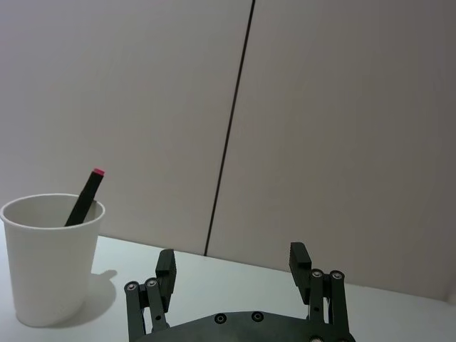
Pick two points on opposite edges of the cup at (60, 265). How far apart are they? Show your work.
Real size ≈ 13.5 cm
Edges: (49, 194), (69, 317)
Size in pixels = √((69 - 49)² + (317 - 194)²) = 125 px
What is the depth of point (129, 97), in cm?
40.7
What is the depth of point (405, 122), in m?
0.393
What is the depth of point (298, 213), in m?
0.451
